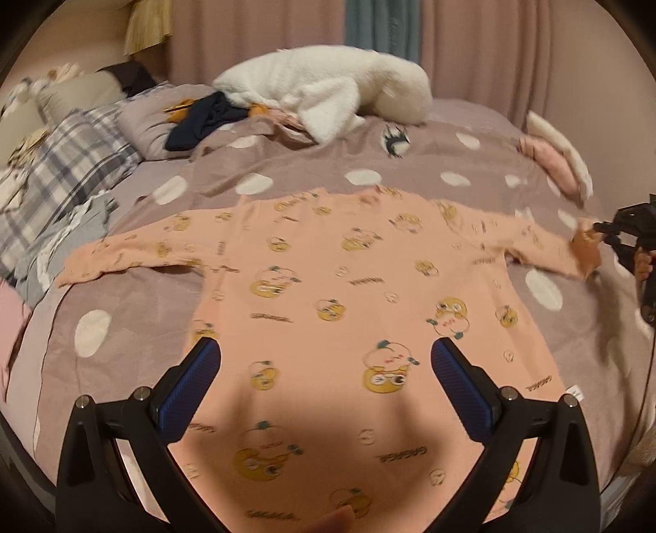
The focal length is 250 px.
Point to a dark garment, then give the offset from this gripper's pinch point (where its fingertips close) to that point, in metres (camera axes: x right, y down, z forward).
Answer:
(201, 119), offset (-0.312, -0.399, 0.350)

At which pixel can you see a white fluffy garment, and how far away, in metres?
(328, 94), 0.433 metres

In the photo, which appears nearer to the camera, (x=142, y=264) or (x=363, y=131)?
(x=142, y=264)

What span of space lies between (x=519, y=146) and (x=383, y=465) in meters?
0.77

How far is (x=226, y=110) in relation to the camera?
1.647ft

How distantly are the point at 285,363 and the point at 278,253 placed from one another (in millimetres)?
126

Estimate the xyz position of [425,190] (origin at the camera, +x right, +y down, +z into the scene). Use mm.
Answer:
(161, -127, 379)

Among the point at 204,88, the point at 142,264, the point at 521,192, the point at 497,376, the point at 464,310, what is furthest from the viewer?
the point at 204,88

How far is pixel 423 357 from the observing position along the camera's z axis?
172mm

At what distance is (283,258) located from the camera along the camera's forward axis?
25.7cm

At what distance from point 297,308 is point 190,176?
350mm

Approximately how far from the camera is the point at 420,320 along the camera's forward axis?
19.7 cm

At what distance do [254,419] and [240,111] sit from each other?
0.63 meters

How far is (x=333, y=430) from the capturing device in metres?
0.14

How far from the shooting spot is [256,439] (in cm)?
12.9

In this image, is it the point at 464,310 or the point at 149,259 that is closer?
the point at 464,310

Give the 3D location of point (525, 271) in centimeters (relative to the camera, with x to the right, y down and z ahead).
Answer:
(24.6, 0.5, 24.3)

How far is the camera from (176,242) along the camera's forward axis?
26.3 cm

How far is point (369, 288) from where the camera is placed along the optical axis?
223 mm
